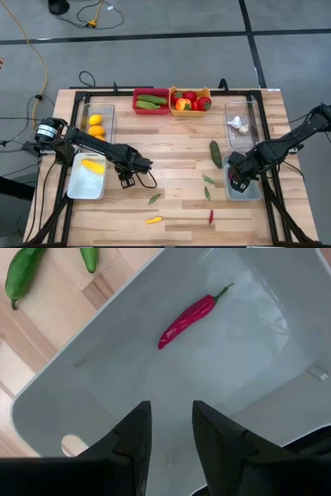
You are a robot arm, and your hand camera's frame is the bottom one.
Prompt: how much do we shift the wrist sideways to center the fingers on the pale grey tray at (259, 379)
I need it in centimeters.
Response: Right: 7.8 cm

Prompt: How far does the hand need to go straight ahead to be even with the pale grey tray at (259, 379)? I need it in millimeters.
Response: Around 74 mm

